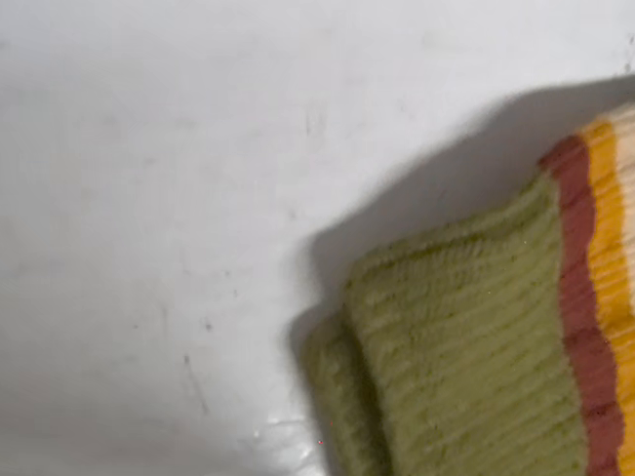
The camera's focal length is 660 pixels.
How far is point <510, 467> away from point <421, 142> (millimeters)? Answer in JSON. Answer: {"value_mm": 55}
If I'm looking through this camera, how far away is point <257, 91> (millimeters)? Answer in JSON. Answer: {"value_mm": 98}
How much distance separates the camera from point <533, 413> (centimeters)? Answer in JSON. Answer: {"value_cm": 11.4}
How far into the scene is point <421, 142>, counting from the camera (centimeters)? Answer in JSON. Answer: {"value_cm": 10.9}
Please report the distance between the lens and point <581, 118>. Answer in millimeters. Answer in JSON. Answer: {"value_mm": 122}
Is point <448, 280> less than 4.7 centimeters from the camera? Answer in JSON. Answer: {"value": false}
